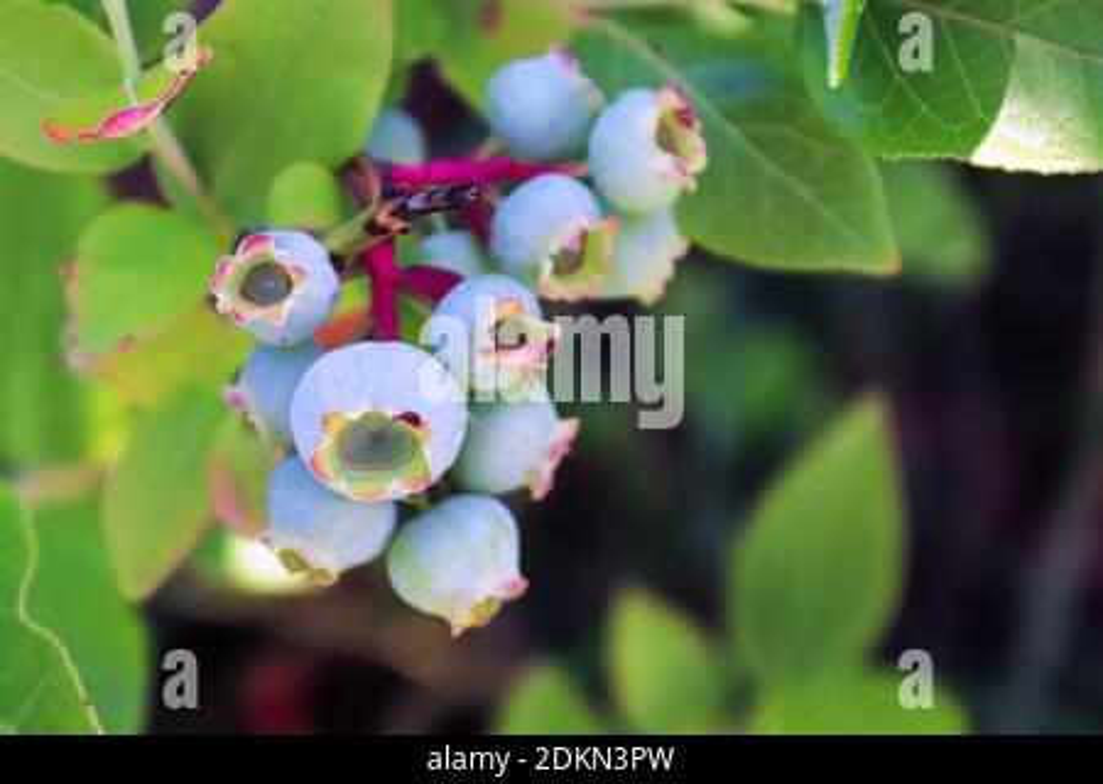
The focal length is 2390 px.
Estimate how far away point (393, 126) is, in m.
0.197
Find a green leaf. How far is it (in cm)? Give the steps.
Location: (756, 148)
Edges: (616, 23), (876, 273)
Size in the image = sqrt((876 - 616)**2 + (273 - 23)**2) = 361 px
True size ~ 2.9 cm
Distance from the camera = focal length * true size / size in the image = 2390 * 2.9 / 361 = 19.2 cm
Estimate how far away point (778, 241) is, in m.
0.193
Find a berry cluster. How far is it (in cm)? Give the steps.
Location: (471, 331)
Edges: (300, 572), (599, 91)
Size in the image = sqrt((599 - 300)**2 + (572 - 91)**2) = 566 px
True size ~ 3.9 cm
Distance from the camera = focal length * true size / size in the image = 2390 * 3.9 / 566 = 16.5 cm
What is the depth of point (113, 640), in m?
0.237
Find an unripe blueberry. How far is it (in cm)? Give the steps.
Location: (378, 420)
Edges: (292, 417), (466, 422)
Size in the image = sqrt((466 - 292)**2 + (422 - 417)**2) = 174 px
True size ~ 1.1 cm
Distance from the camera = focal length * true size / size in the image = 2390 * 1.1 / 174 = 15.1 cm
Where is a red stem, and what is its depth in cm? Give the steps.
Location: (474, 172)
Edges: (390, 175), (584, 167)
Size in the image = sqrt((584 - 390)**2 + (175 - 167)**2) = 194 px
True size ~ 1.4 cm
Distance from the camera = focal length * true size / size in the image = 2390 * 1.4 / 194 = 17.2 cm
